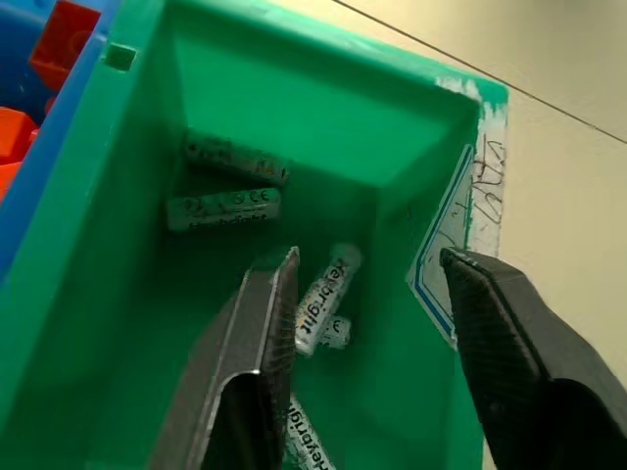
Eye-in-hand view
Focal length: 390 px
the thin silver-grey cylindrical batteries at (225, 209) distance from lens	17.6 centimeters.
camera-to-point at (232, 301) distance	7.2 centimeters.
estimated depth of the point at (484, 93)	13.2 centimeters.
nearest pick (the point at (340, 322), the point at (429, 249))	The point at (429, 249).
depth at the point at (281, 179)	19.1 centimeters.
